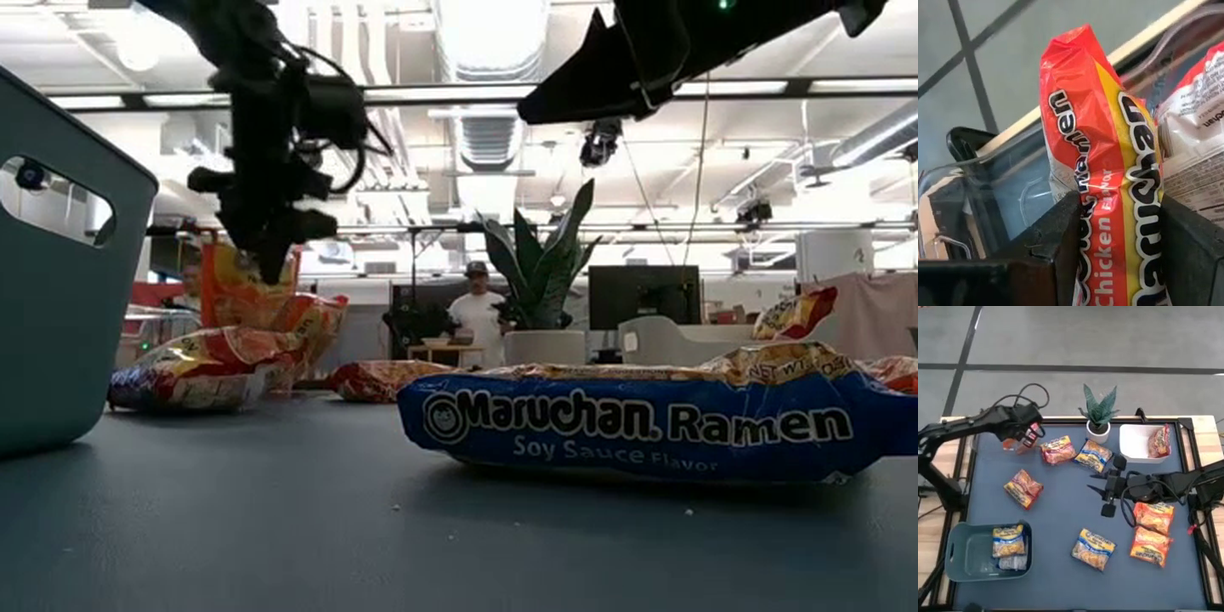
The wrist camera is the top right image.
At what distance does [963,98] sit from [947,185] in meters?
1.393

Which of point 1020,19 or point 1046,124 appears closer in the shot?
point 1046,124

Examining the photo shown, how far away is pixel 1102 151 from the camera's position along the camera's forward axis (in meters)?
0.092

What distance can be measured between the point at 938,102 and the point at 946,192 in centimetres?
155.7

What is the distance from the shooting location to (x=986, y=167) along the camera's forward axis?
30.9cm

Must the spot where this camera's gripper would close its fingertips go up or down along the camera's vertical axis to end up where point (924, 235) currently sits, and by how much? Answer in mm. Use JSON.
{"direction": "down", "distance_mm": 78}

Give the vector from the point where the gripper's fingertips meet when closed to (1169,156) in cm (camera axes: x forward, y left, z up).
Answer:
(2.8, -3.2, 1.8)

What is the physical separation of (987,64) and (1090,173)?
1.568 metres

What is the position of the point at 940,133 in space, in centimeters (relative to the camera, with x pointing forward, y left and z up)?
(165.3, 75.5, 11.1)

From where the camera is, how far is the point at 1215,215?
0.122m

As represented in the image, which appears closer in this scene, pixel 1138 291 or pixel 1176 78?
pixel 1138 291

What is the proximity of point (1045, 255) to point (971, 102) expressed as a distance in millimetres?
1616

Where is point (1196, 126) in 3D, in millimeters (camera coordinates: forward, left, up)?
(126, -59, 13)

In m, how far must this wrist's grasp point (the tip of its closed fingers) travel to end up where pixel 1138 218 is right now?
0.023

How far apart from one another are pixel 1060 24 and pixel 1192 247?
4.574 feet

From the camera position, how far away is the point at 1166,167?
13.7cm

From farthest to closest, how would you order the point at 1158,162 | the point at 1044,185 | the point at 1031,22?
the point at 1031,22 → the point at 1044,185 → the point at 1158,162

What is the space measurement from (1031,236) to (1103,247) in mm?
28

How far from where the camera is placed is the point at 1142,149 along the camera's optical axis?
3.57 inches

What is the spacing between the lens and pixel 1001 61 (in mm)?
1468

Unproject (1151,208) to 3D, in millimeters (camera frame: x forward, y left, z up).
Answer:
(88, -26, -18)

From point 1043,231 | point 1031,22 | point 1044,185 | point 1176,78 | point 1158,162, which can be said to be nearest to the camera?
point 1043,231

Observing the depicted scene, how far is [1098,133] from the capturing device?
0.305 feet

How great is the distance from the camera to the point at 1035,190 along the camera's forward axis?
0.292m

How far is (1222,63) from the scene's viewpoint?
117 millimetres

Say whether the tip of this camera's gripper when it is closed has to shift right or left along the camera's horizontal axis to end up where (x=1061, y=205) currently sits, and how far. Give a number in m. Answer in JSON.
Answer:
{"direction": "left", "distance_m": 0.021}

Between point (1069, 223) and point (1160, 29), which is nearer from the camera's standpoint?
point (1069, 223)
